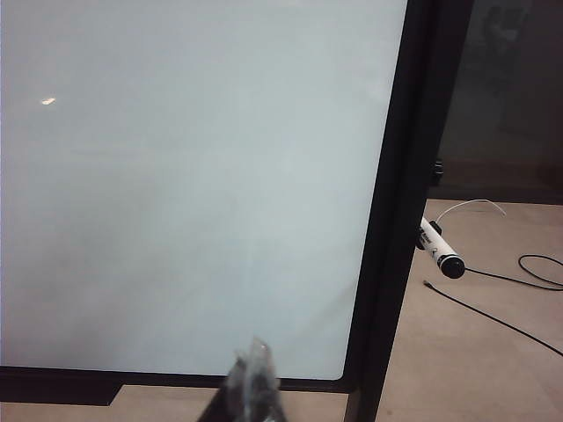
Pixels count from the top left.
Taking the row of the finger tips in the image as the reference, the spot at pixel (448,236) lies above it.
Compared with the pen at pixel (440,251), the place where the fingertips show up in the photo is lower.
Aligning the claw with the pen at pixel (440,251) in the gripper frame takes 111 mm to the right and 86 mm down.
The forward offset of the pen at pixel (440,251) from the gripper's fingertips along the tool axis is 160 mm.
